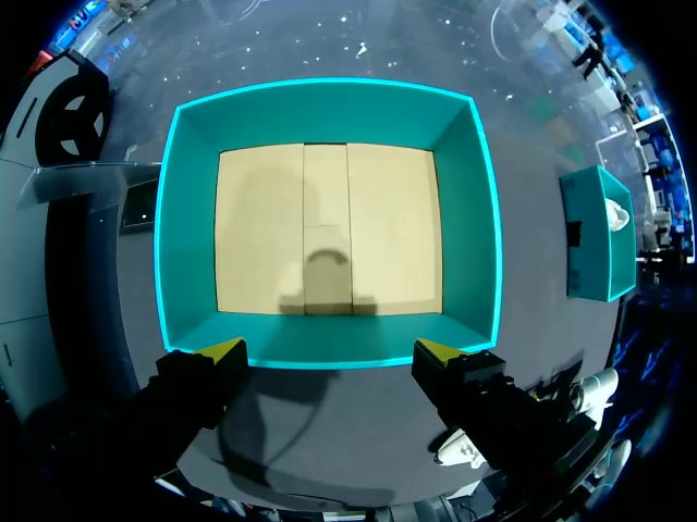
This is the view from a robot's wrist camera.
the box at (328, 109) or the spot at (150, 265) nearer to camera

box at (328, 109)

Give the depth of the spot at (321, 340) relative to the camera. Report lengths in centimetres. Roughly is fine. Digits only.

24

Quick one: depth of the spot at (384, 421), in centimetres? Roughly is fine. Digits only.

34

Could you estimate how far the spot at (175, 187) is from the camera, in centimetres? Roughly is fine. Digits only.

22

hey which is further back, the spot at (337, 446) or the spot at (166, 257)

spot at (337, 446)

